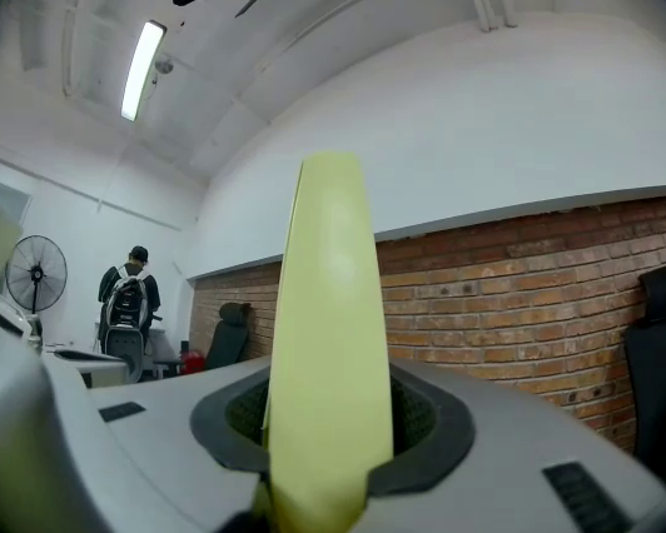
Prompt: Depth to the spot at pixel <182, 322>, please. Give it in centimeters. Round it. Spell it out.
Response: Two hundred seventeen centimetres

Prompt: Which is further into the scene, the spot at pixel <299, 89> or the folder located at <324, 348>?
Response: The spot at pixel <299, 89>

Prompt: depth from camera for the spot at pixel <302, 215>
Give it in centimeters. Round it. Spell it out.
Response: Ten centimetres

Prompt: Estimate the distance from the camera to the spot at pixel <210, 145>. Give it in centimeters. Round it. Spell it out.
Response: Two hundred two centimetres

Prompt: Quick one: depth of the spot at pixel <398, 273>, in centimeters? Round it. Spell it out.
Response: Seventy-seven centimetres

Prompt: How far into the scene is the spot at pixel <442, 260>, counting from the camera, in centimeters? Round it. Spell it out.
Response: Sixty-seven centimetres

